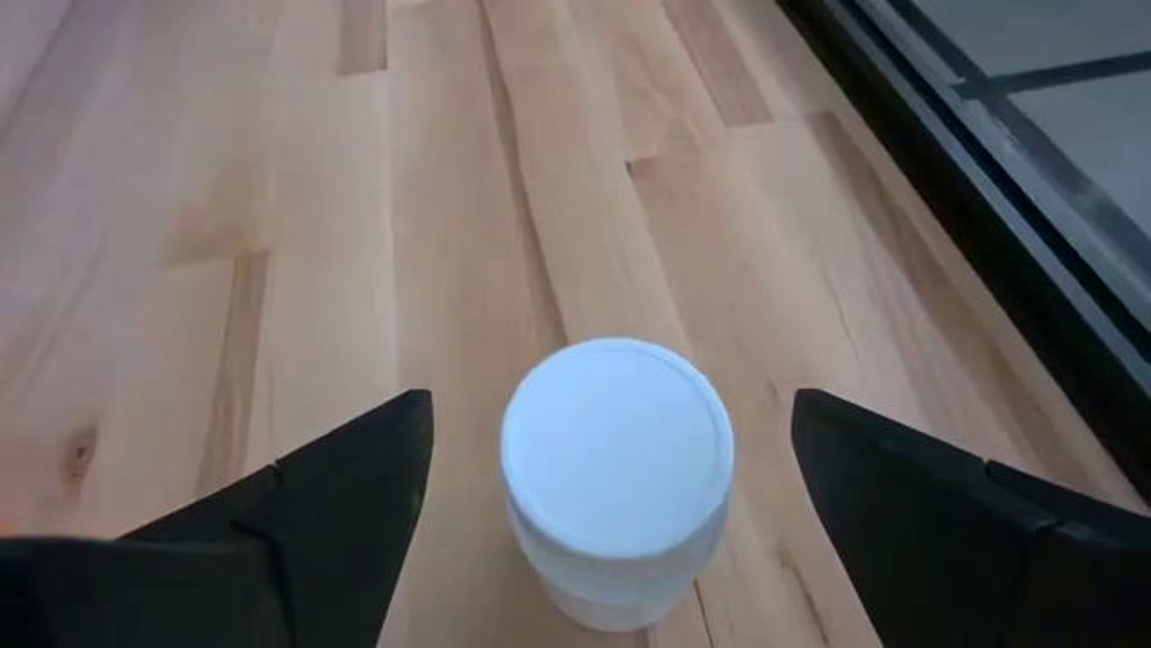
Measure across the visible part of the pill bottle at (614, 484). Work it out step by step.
Physical span ~ 3.3 cm
Opposite edges: (504, 484), (732, 484)
Span in the image = 732 - 504 = 228 px
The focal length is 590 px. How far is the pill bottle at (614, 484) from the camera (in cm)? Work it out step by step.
Distance from the camera = focal length * physical span / span in the image = 590 * 3.3 / 228 = 8.5 cm
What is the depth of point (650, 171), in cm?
21.8
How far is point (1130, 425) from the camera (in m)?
0.150
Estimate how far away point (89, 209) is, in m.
0.223
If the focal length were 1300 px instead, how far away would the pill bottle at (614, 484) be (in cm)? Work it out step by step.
Distance from the camera = focal length * physical span / span in the image = 1300 * 3.3 / 228 = 18.8 cm
